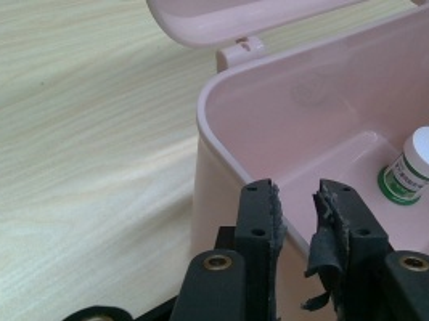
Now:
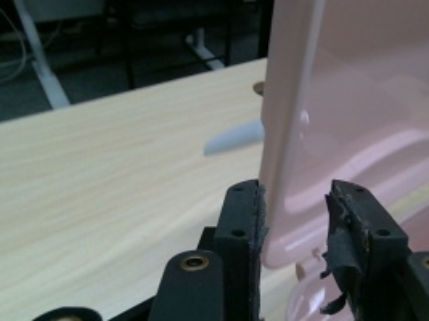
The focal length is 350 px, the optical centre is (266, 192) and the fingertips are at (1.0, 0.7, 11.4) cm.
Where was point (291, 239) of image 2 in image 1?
[203, 21]
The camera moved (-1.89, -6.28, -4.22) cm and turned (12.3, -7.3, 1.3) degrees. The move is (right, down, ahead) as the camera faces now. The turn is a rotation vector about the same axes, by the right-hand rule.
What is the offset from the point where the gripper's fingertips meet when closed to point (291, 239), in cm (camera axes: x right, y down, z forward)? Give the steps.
Match in image 1: (203, 21)
Lens distortion: small
Without the rotation = (203, 21) rotated by (-12.3, 7.3, -1.3) degrees = (249, 109)
Disparity in y = 109 - 239 = -130 px
Pixels from centre = 109 - 192 = -83 px
Depth = (focal length * move down - pixels from centre * move ahead) / disparity = (350 * (-6.28) - (-83) * (-4.22)) / (-130) = (-2198 - 350.26) / (-130) = -2548.26 / (-130) = 19.6 cm
Right of the camera = (x - centre x) * depth / focal length = (291 - 266) * 19.6 / 350 = 1.4 cm
Down from the camera = (y - centre y) * depth / focal length = (239 - 192) * 19.6 / 350 = 2.6 cm
From the fingertips = (right, down, depth) - fingertips = (1.4, 2.6, 19.6) - (1.0, 0.7, 11.4) = (0.4, 1.9, 8.2) cm
If I closed now, would that point be between the fingertips? no
